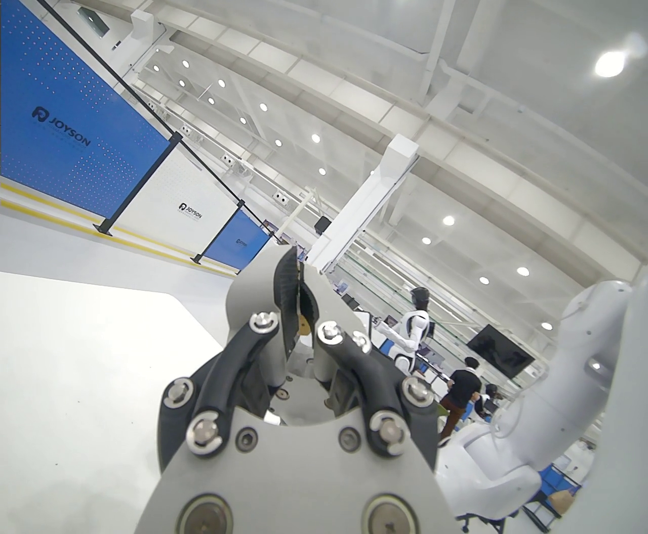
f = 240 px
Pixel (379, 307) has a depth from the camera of 756.2cm.
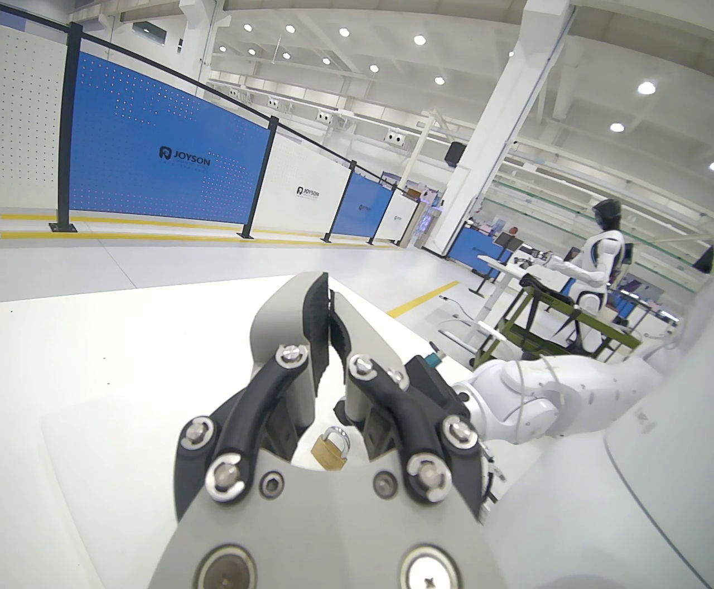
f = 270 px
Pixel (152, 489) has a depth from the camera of 25.1cm.
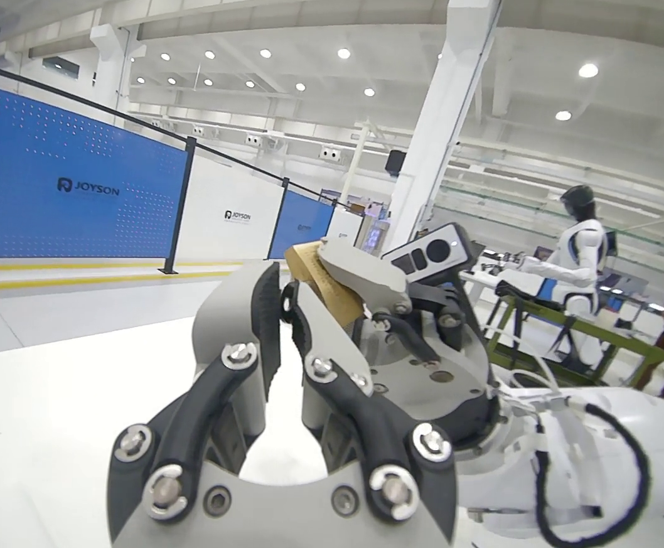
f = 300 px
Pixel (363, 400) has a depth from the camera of 8.8cm.
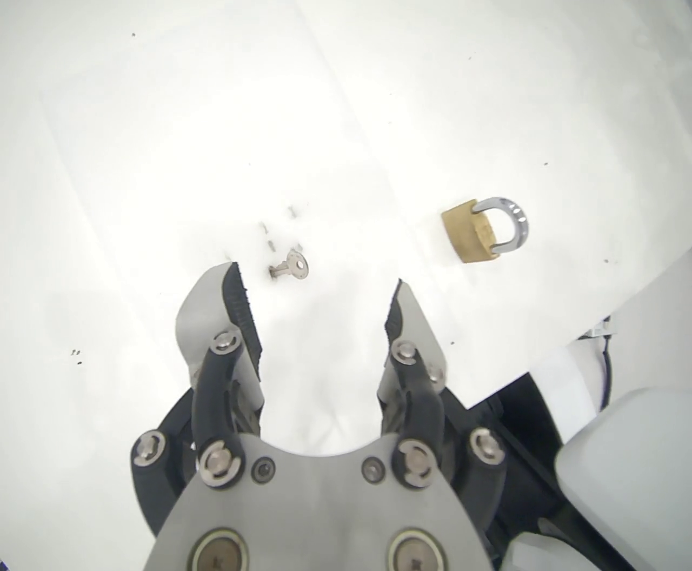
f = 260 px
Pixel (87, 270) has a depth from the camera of 17.6cm.
